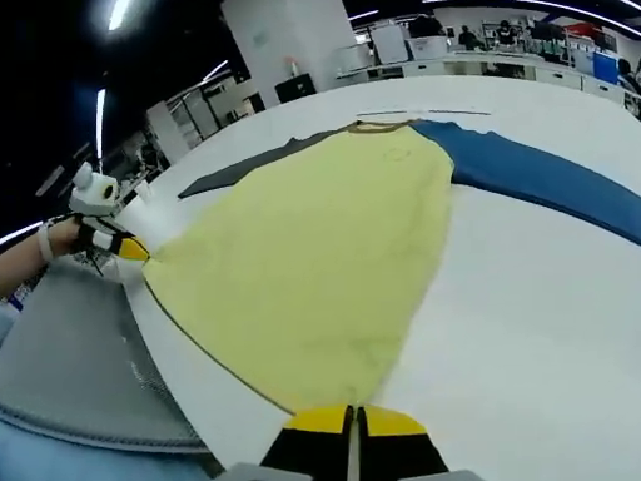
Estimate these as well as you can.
Along the viewing axis, the surface at <317, 59> lies beyond the surface at <478, 87> by 184.4 cm.
The distance between the lens and the surface at <496, 115> is 34.9 cm.
A straight line from the surface at <496, 115> to the surface at <368, 177> would be 29.6 cm long.
From the lens, the surface at <551, 343> is about 9.1 cm away.
Seen from the camera, the surface at <398, 149> lies at a depth of 31.6 cm.
The surface at <368, 177> has a depth from the camera of 28.5 cm.
The real-world distance between the surface at <398, 149> and the surface at <317, 59> is approximately 281.5 cm.
